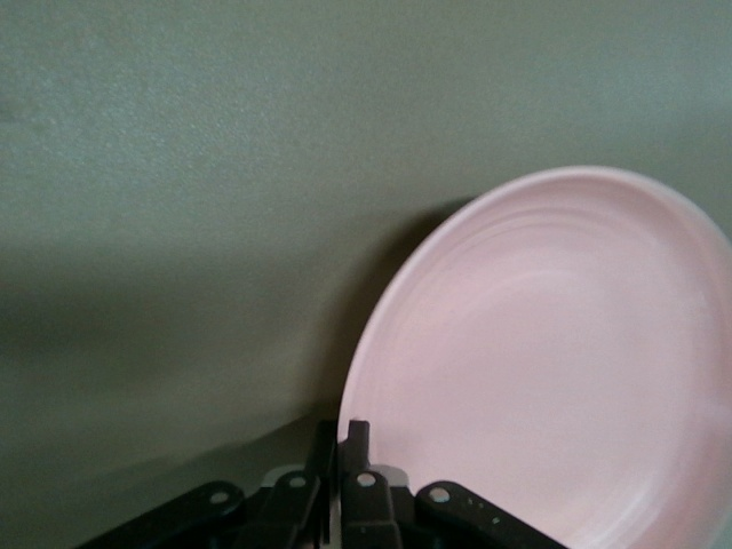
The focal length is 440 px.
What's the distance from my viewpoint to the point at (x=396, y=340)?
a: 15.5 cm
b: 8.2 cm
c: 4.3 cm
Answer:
a
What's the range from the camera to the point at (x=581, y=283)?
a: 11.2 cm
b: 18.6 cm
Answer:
b
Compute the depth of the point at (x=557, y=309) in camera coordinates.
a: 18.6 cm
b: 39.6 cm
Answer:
a
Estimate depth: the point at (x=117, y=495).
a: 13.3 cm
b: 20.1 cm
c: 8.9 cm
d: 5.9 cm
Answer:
a
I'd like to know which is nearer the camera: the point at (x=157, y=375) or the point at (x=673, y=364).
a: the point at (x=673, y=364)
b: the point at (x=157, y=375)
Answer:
b
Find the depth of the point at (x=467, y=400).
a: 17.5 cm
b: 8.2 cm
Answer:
a
